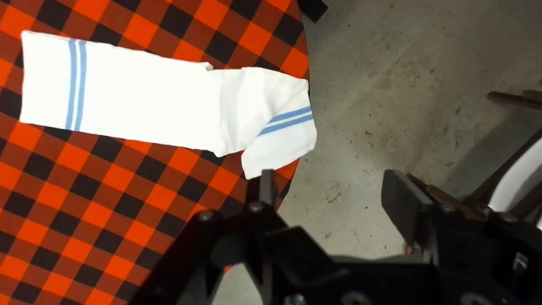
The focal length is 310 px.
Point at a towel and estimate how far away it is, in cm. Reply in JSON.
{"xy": [148, 97], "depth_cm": 51.2}
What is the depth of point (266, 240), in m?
0.10
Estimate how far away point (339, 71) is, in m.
1.29
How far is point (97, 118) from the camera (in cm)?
51.3
